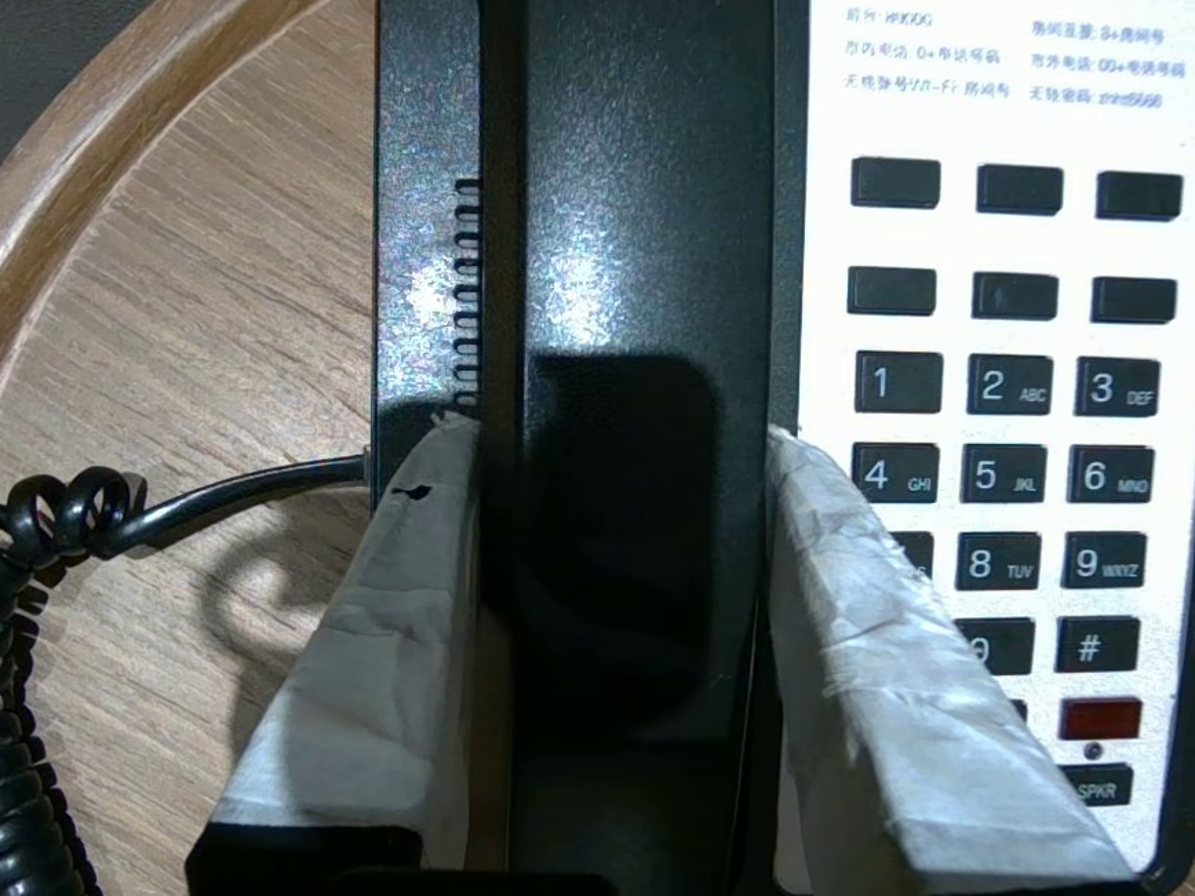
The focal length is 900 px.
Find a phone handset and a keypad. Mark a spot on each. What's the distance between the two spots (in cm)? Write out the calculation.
Phone handset: at (636, 265), depth ≈ 9.8 cm
Keypad: at (1008, 474), depth ≈ 15.5 cm
Difference across the image ≈ 7.4 cm
Depth difference = 15.5 - 9.8 = 5.7 cm
Total distance = sqrt(difference across the image^2 + depth difference^2) = sqrt(7.4^2 + 5.7^2) = 9.3 cm
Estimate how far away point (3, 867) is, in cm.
16.3
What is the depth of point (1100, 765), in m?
0.16
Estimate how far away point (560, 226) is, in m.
0.10
